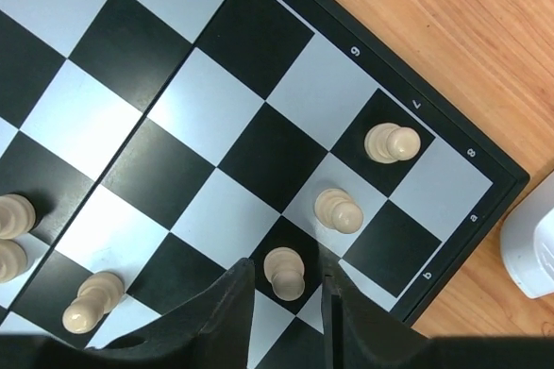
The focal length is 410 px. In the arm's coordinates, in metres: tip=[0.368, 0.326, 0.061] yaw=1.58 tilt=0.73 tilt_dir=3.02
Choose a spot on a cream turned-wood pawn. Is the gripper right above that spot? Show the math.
Cream turned-wood pawn: pixel (283, 268)
Spot straight below the gripper: (287, 269)
Error right in the picture ~ -0.002 m
Error up in the picture ~ 0.001 m
Picture right, in the arm's axes = (cos(yaw), sin(yaw)) = (cos(1.58), sin(1.58)) = (-0.009, 1.000)
Picture up, in the arm's axes = (-sin(yaw), cos(yaw)) = (-1.000, -0.009)
Move = error right * picture right + error up * picture up = -0.002 * (-0.009, 1.000) + 0.001 * (-1.000, -0.009) = (-0.001, -0.002) m
Target = tip + move = (0.368, 0.326) + (-0.001, -0.002) = (0.367, 0.324) m
Distance to move = sqrt((-0.001)**2 + (-0.002)**2) = 0.002 m
Lined up (within 0.02 m)? 0.002 < 0.02, so yes
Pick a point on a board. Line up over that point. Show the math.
Board: pixel (170, 112)
Spot straight below the gripper: (287, 269)
Error right in the picture ~ -0.043 m
Error up in the picture ~ 0.057 m
Picture right, in the arm's axes = (cos(yaw), sin(yaw)) = (cos(1.58), sin(1.58)) = (-0.009, 1.000)
Picture up, in the arm's axes = (-sin(yaw), cos(yaw)) = (-1.000, -0.009)
Move = error right * picture right + error up * picture up = -0.043 * (-0.009, 1.000) + 0.057 * (-1.000, -0.009) = (-0.057, -0.044) m
Target = tip + move = (0.368, 0.326) + (-0.057, -0.044) = (0.311, 0.282) m
Distance to move = sqrt((-0.057)**2 + (-0.044)**2) = 0.072 m
Already lined up (within 0.02 m)? 0.072 >= 0.02, so no
